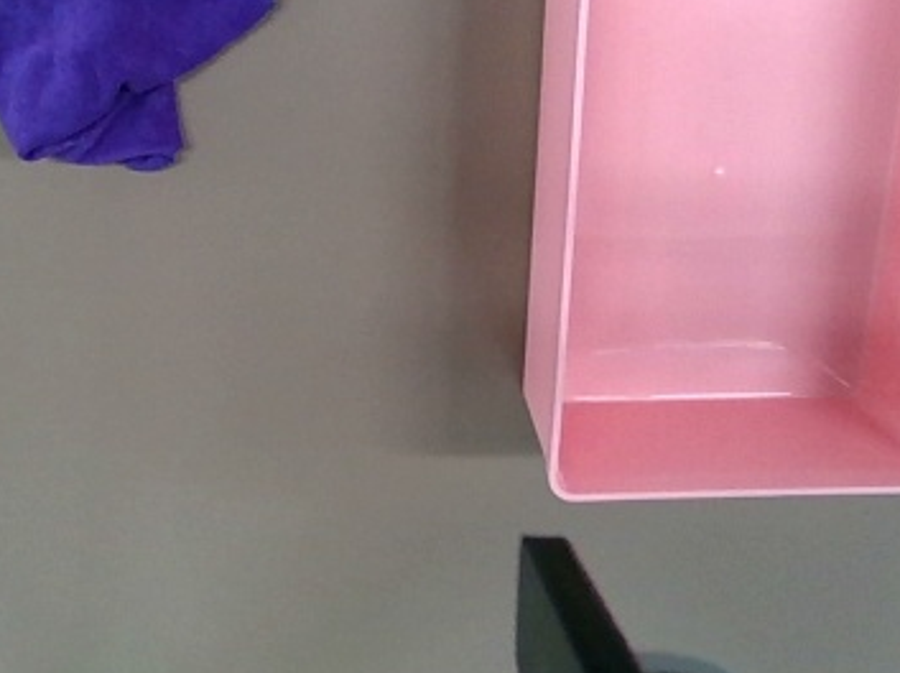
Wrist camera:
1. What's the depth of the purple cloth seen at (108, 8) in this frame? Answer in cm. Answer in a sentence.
I'd say 54.6cm.
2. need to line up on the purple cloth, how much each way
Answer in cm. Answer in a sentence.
9.4cm to the left and 11.9cm up should do it.
